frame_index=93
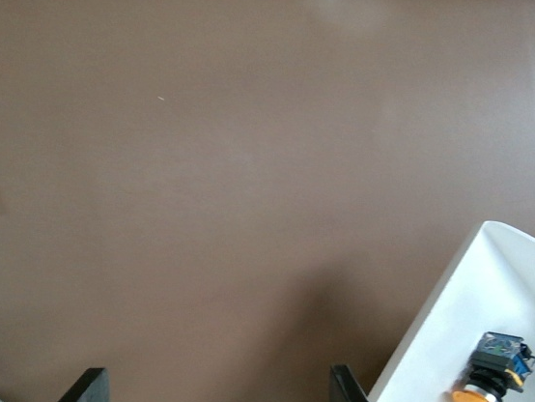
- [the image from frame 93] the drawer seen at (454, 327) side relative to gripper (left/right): right
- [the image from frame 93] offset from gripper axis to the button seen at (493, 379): right 9 inches, down 3 inches
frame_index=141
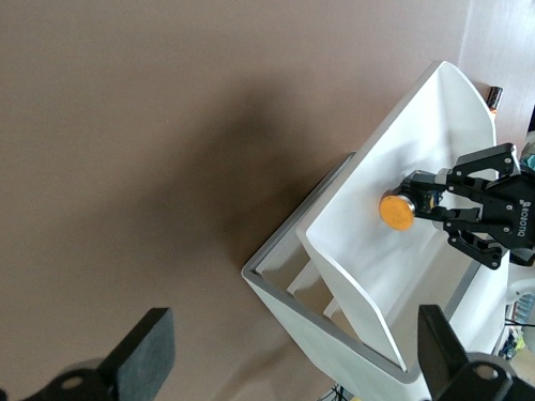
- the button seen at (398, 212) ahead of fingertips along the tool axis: 10 inches
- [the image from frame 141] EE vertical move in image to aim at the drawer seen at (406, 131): up
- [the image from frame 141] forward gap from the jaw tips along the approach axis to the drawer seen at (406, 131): 11 inches
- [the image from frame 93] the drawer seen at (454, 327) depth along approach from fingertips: 7 inches
